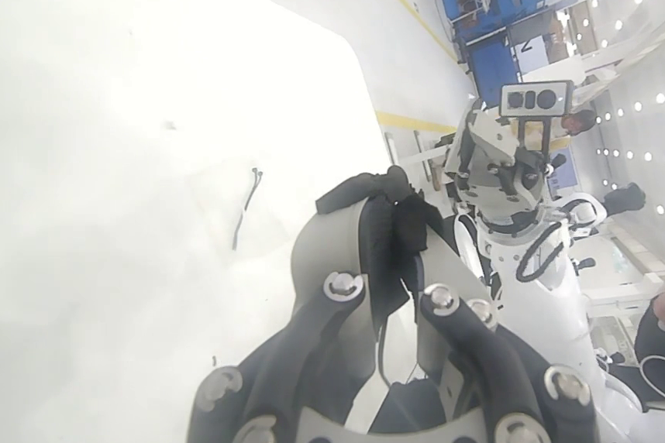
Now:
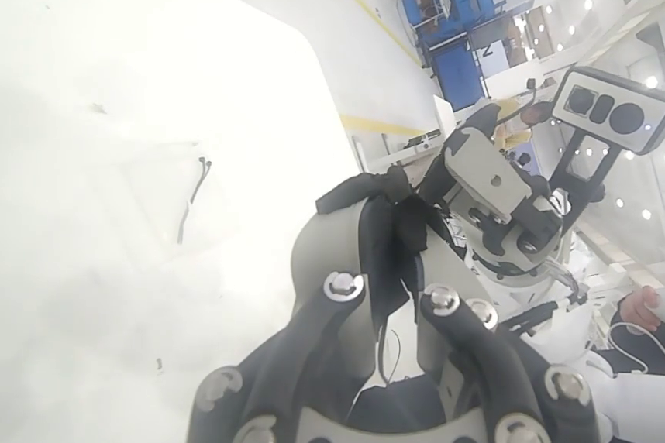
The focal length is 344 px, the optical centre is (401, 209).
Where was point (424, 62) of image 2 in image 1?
[460, 57]
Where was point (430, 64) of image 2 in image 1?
[466, 60]
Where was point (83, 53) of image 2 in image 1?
[157, 74]
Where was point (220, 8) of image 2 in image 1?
[273, 21]
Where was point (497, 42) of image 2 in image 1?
[538, 37]
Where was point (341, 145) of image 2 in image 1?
[378, 149]
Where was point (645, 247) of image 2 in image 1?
out of view
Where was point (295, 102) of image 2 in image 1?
[337, 109]
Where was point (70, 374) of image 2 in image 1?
[144, 369]
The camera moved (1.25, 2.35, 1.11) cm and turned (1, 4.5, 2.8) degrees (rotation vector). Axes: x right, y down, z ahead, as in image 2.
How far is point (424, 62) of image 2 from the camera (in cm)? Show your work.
In image 1: (460, 57)
Lens distortion: small
With the camera's turn undone = (460, 57) rotated by (-1, -4.5, -2.8) degrees = (425, 64)
Shift in y = 64 - 62 = 2 px, too small to triangulate
Estimated depth: about 582.8 cm
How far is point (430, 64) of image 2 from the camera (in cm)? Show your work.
In image 1: (466, 60)
Lens distortion: small
With the camera's turn undone = (466, 60) rotated by (-1, -4.5, -2.8) degrees = (431, 66)
Shift in y = 66 - 64 = 2 px, too small to triangulate
Estimated depth: about 580.4 cm
